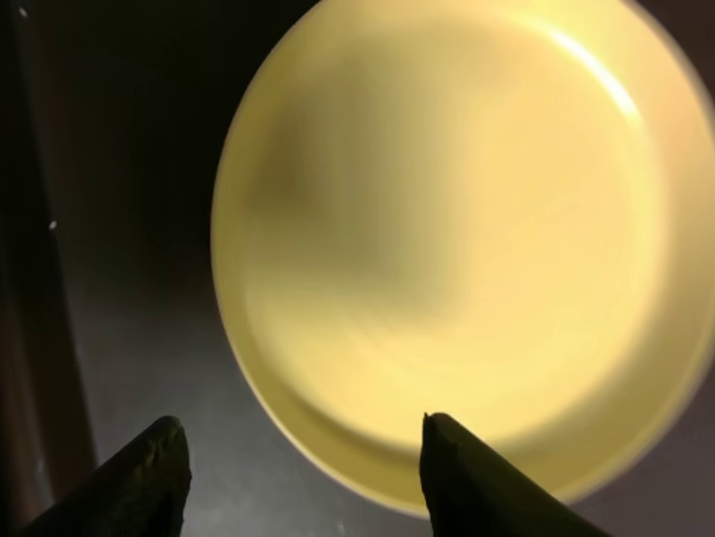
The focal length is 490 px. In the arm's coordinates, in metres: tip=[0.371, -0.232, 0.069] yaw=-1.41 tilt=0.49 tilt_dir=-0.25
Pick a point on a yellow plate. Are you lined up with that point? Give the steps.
Yellow plate: at (475, 218)
Where the gripper would land: (254, 369)
Gap right in the image ≈ 0.081 m
Gap up in the image ≈ 0.053 m
Image right, in the arm's axes = (cos(yaw), sin(yaw)) = (cos(-1.41), sin(-1.41)) = (0.160, -0.987)
Image up, in the arm's axes = (-sin(yaw), cos(yaw)) = (0.987, 0.160)
Move = gap right × image right + gap up × image up = 0.081 × (0.160, -0.987) + 0.053 × (0.987, 0.160) = (0.065, -0.071) m
Target = tip + move = (0.371, -0.232) + (0.065, -0.071) = (0.436, -0.303) m
Distance to move = √(0.065² + (-0.071)²) = 0.096 m
Lined up (within 0.02 m)? 0.096 ≥ 0.02, so no
